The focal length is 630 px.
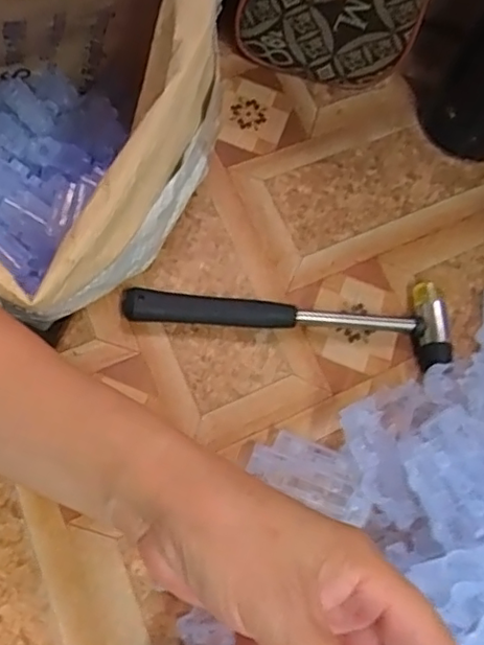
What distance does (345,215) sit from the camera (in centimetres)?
46.4

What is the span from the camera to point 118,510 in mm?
244

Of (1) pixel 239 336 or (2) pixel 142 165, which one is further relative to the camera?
(1) pixel 239 336

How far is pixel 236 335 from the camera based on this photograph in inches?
15.68

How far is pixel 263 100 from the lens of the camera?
0.492 meters

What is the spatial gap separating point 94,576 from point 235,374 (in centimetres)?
14.3

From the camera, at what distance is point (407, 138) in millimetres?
513

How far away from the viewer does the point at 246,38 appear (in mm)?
486

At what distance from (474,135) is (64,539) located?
0.405 metres

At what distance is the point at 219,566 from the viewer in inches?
8.34

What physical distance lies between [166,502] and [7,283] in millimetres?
154

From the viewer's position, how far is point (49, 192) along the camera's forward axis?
0.654 metres

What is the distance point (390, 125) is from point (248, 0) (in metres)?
0.144

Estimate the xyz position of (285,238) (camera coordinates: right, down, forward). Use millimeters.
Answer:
(27, -56, 442)

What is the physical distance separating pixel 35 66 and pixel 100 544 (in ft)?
2.406

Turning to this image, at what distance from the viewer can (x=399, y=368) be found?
1.374 feet

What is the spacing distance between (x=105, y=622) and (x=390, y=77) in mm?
450

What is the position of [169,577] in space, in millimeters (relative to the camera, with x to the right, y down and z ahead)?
(-29, 98, 234)

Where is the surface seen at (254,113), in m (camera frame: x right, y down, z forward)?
(0.006, -0.156, 0.486)
